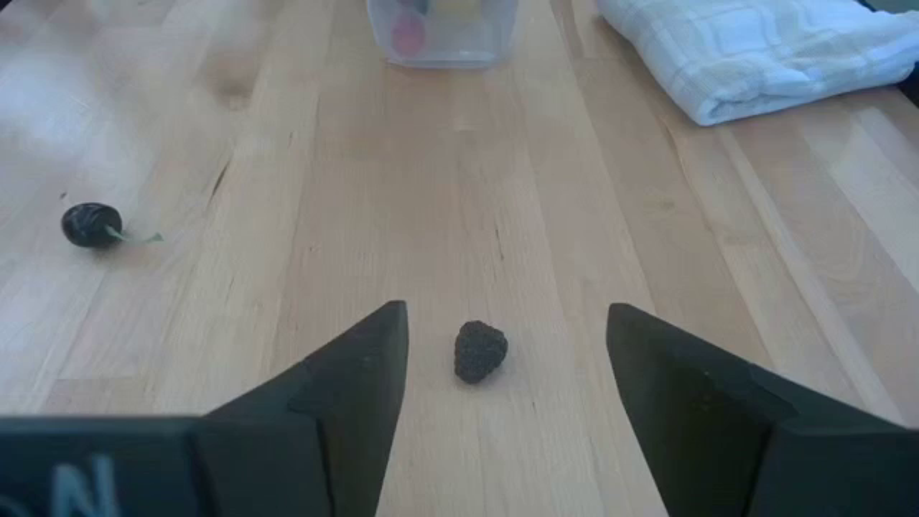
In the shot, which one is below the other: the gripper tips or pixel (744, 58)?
the gripper tips

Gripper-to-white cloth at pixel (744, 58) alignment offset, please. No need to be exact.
right 174 mm, up 72 mm

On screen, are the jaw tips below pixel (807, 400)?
no

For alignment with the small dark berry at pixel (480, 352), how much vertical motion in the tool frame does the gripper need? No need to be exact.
down 56 mm

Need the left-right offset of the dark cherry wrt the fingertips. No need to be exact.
left 203 mm

